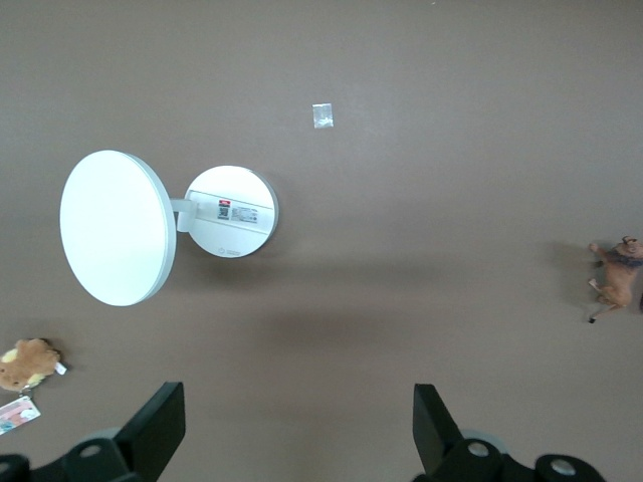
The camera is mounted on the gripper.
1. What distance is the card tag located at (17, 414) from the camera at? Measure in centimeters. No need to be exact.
around 58 centimeters
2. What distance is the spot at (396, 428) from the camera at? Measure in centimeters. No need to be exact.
around 58 centimeters
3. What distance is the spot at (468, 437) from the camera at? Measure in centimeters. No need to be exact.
around 57 centimeters
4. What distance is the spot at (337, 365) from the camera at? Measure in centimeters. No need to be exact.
around 56 centimeters
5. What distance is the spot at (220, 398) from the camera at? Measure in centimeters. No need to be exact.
around 57 centimeters
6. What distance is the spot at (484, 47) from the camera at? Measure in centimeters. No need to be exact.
around 49 centimeters
